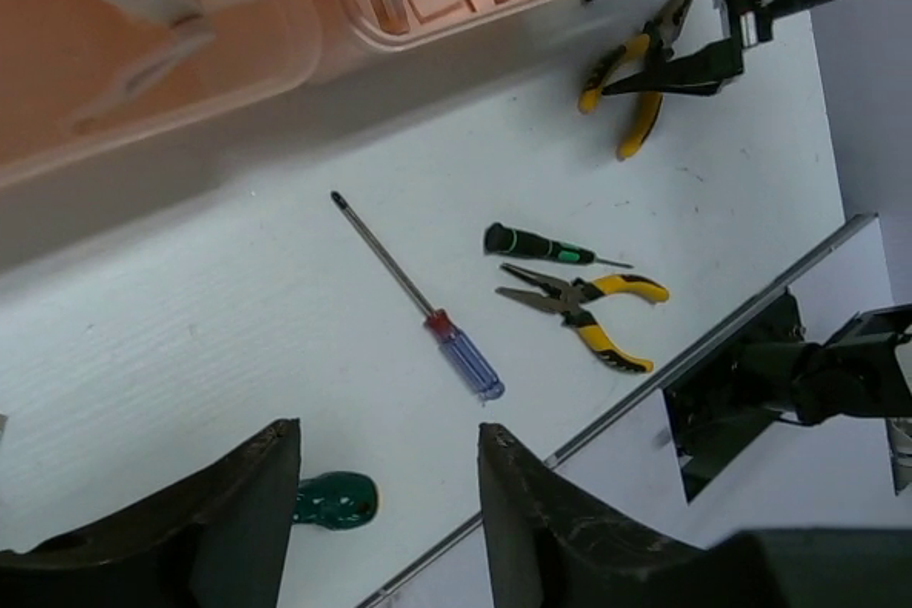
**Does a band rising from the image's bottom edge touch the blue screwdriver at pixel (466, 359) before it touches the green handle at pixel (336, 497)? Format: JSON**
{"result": "no"}

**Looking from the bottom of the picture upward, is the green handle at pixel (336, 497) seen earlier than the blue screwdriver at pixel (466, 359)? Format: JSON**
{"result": "yes"}

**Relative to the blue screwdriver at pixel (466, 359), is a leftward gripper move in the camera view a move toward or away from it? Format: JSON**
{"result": "away from"}

